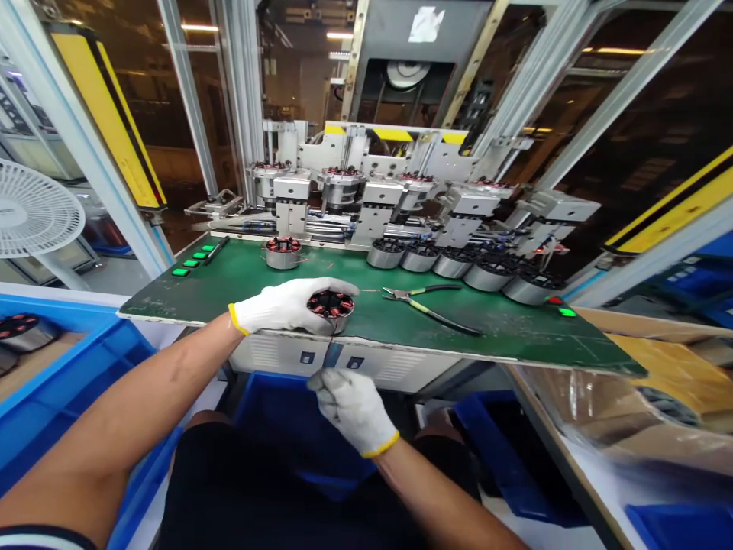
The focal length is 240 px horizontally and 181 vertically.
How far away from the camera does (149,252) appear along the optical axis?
0.41 meters

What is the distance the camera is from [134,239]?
0.38 metres

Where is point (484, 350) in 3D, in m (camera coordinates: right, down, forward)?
(0.150, 0.133, 0.362)

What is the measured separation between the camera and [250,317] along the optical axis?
9.68 inches

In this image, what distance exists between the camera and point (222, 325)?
23.7cm

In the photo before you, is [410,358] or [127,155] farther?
[410,358]

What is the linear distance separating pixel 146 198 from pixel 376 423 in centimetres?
54.7

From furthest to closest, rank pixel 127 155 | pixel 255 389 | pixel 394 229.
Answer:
pixel 255 389 > pixel 394 229 > pixel 127 155

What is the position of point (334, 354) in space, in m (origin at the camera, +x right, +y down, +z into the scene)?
(-0.105, 0.335, 0.763)

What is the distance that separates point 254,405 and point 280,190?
0.97 metres

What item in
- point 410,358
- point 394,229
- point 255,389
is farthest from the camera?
point 255,389

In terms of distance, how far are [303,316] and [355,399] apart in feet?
0.51

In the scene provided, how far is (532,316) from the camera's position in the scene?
45.5 cm

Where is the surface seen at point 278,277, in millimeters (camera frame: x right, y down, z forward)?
(-169, 6, 434)

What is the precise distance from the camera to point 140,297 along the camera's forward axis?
29.6 cm

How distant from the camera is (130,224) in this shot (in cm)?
35.5

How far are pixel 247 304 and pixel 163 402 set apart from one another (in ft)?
0.47

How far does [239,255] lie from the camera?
0.45 m

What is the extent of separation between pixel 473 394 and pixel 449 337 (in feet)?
1.87

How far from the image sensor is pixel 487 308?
0.45m

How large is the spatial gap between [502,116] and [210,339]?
123.1 cm

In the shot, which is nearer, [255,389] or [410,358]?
[410,358]

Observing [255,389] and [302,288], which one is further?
[255,389]
